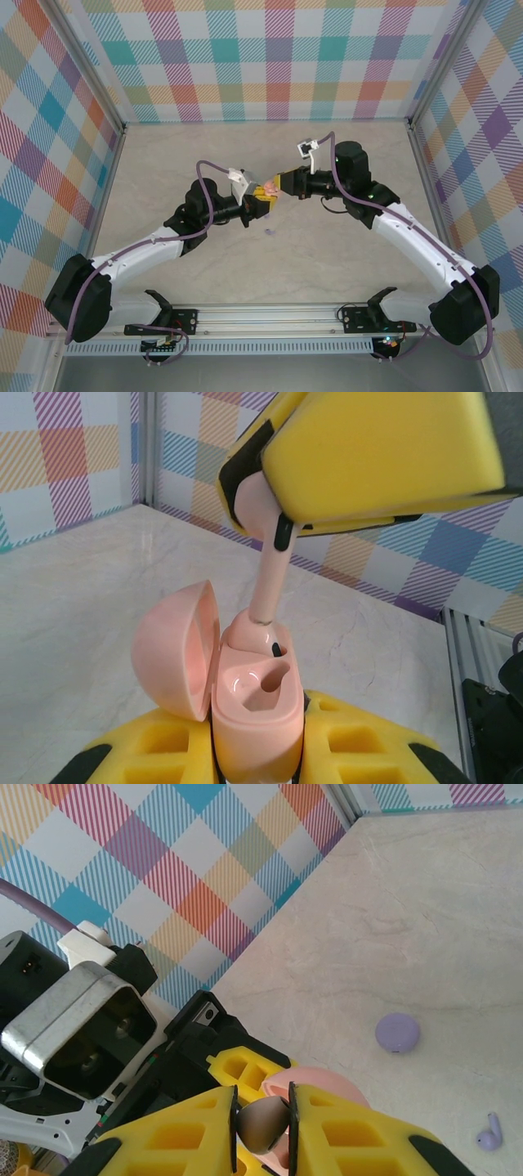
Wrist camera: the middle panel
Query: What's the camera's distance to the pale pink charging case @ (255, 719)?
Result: Approximately 6.2 centimeters
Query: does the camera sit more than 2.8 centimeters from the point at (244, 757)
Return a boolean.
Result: True
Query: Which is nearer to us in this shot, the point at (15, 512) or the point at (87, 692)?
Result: The point at (87, 692)
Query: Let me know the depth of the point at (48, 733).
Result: Approximately 30.1 centimeters
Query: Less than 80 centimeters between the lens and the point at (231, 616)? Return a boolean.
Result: True
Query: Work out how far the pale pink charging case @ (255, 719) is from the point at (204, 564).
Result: Approximately 55.6 centimeters
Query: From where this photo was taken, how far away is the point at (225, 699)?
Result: Approximately 6.6 centimeters
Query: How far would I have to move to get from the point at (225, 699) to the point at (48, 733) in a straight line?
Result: Approximately 32.4 centimeters
